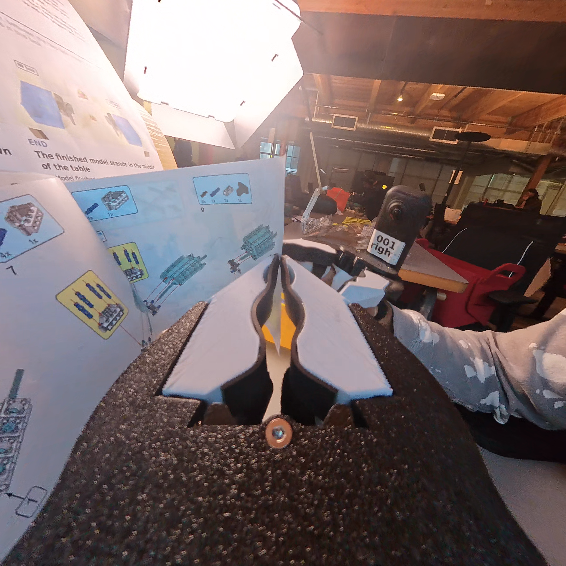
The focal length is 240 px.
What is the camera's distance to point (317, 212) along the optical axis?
1.62 meters

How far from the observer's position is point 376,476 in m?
0.05

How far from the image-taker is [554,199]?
4.88 meters

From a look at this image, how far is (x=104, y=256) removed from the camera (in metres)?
0.17

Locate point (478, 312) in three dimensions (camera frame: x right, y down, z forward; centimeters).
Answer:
(82.0, 12.4, 99.7)

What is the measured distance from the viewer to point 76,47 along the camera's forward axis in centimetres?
20.4

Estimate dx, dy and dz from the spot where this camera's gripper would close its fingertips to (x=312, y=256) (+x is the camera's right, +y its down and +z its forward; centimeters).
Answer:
(3.0, -1.2, 8.6)

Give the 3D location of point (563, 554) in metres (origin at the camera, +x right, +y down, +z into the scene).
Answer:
(0.293, 0.283, 0.248)

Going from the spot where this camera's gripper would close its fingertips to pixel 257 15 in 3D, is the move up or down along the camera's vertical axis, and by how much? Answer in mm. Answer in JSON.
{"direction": "up", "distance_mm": 394}

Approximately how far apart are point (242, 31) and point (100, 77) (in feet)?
0.94

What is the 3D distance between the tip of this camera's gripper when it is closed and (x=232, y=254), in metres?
0.04

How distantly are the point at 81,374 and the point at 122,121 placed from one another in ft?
0.76

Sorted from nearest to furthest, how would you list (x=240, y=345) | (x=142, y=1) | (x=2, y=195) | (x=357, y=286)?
1. (x=240, y=345)
2. (x=2, y=195)
3. (x=357, y=286)
4. (x=142, y=1)

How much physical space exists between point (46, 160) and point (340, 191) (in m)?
3.46

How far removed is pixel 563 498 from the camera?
298 mm

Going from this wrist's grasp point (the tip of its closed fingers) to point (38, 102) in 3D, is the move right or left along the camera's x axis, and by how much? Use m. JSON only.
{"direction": "left", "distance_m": 0.162}

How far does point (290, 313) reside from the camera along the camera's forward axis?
109 mm

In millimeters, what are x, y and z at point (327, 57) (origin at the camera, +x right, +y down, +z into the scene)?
(581, -2974, 3129)

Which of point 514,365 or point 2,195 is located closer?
point 2,195

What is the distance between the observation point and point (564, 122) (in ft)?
15.92

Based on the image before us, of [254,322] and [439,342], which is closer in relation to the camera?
[254,322]

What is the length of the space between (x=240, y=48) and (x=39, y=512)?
1.939 feet

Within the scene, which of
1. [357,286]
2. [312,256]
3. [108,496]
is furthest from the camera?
[312,256]

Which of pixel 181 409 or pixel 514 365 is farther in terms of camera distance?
pixel 514 365

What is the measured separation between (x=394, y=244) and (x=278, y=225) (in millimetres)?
174

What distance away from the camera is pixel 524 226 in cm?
111.9

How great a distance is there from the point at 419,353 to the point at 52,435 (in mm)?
374
